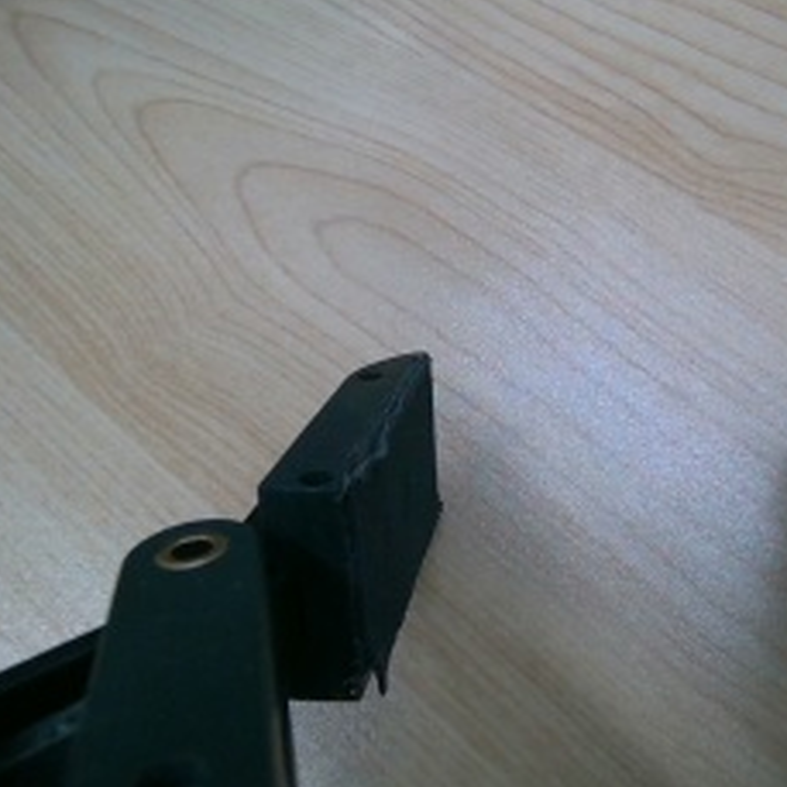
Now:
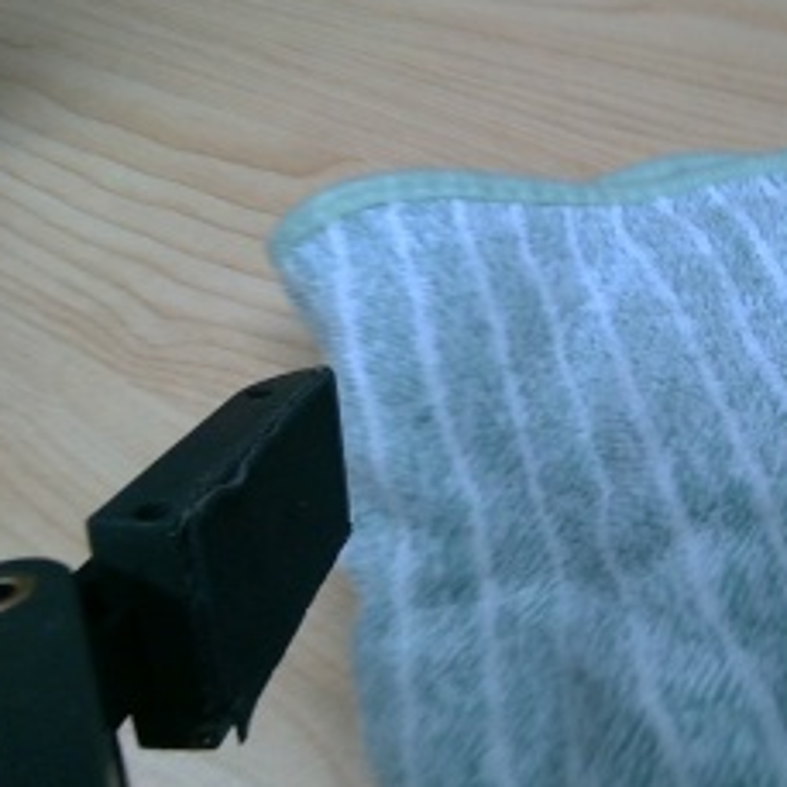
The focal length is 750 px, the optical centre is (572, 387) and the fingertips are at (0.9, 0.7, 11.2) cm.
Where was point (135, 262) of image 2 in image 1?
[665, 64]
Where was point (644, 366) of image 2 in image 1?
out of view
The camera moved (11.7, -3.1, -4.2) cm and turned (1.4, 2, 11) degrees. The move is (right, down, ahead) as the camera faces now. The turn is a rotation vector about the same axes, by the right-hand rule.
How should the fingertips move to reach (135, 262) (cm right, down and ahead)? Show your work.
Match in image 1: (665, 64)
Lens distortion: small
Without the rotation = (665, 64) rotated by (-1.4, -2, -11) degrees = (577, 77)
Disparity in x = 577 - 135 = 442 px
Pixels from centre = 577 - 572 = 5 px
Depth = (focal length * move right - pixels from centre * move ahead) / disparity = (750 * 11.7 - 5 * (-4.2)) / 442 = (8775 - (-21)) / 442 = 8796 / 442 = 19.9 cm
Right of the camera = (x - centre x) * depth / focal length = (135 - 572) * 19.9 / 750 = -11.6 cm
Down from the camera = (y - centre y) * depth / focal length = (262 - 387) * 19.9 / 750 = -3.3 cm
From the fingertips = (right, down, depth) - fingertips = (-11.6, -3.3, 19.9) - (0.9, 0.7, 11.2) = (-12.5, -4.0, 8.7) cm
Between the fingers? no
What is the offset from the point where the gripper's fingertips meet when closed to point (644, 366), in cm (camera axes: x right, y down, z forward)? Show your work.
Match in image 1: out of view, so can't triangulate
Estimated depth: about 13.6 cm
Right of the camera = (x - centre x) * depth / focal length = (644 - 572) * 13.6 / 750 = 1.3 cm
Down from the camera = (y - centre y) * depth / focal length = (366 - 387) * 13.6 / 750 = -0.4 cm
From the fingertips = (right, down, depth) - fingertips = (1.3, -0.4, 13.6) - (0.9, 0.7, 11.2) = (0.4, -1.1, 2.4) cm
Between the fingers? no
